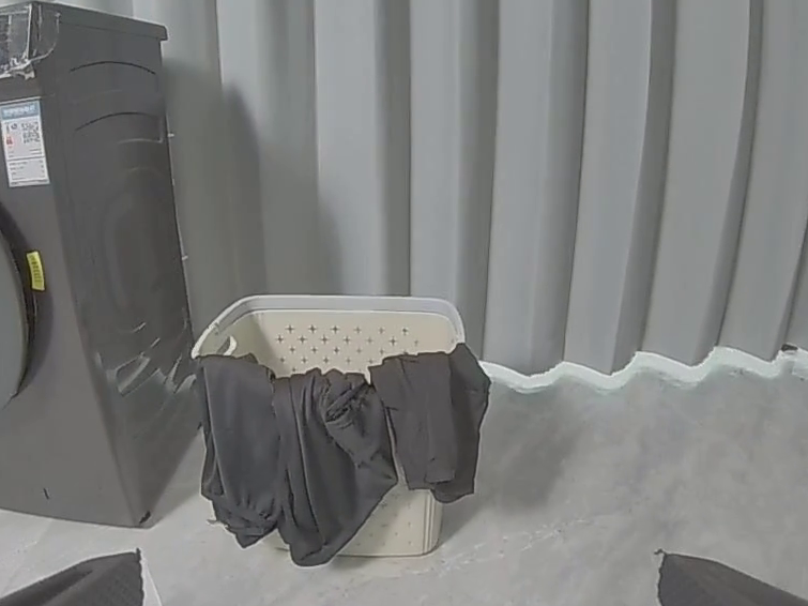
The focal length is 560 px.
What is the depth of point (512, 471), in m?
1.016
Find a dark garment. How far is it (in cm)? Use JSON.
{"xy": [433, 393], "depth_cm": 66.2}
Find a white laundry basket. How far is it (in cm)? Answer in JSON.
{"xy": [284, 330], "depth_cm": 96.0}
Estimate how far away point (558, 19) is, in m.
1.053
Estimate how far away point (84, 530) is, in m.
0.853
